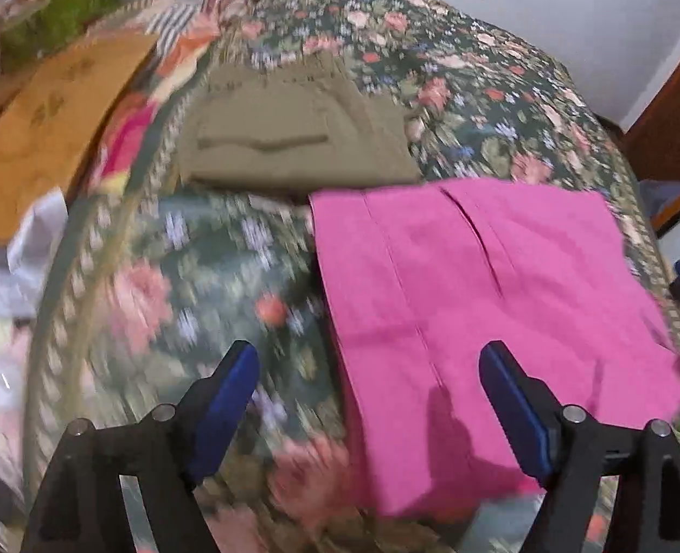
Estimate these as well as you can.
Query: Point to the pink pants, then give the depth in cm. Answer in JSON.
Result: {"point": [476, 288], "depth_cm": 18}
